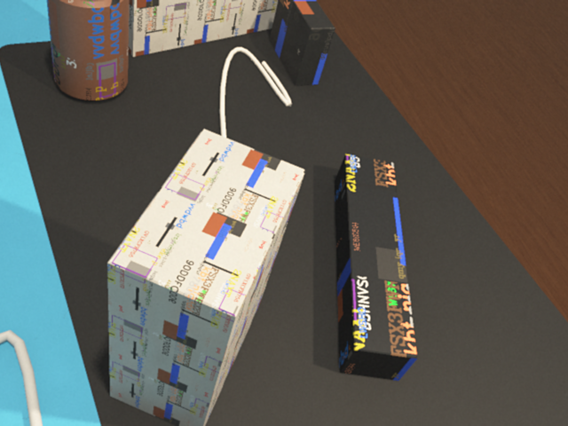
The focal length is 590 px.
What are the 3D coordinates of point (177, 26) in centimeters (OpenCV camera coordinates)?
(-10.9, -19.1, 60.1)

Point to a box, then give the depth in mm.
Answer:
(371, 272), 437 mm

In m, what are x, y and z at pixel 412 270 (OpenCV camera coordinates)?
(0.107, 0.048, 0.495)

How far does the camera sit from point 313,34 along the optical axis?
578 mm

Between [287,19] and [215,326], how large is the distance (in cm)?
43.1

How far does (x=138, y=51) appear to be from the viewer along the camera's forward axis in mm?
596

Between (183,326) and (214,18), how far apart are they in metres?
0.43

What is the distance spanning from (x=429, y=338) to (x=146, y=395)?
0.721 ft

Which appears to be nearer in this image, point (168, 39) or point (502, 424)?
point (502, 424)

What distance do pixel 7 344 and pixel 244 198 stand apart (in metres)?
0.20

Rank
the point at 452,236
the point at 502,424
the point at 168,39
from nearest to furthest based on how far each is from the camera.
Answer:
1. the point at 502,424
2. the point at 452,236
3. the point at 168,39

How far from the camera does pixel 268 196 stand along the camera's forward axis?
31.0 cm

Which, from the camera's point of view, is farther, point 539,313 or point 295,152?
point 295,152

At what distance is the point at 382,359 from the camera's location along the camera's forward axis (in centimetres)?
40.2

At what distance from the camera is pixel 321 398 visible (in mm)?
404

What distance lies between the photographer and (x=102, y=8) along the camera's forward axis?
471mm

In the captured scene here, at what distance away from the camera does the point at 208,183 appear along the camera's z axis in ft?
1.00

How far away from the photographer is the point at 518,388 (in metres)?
0.44
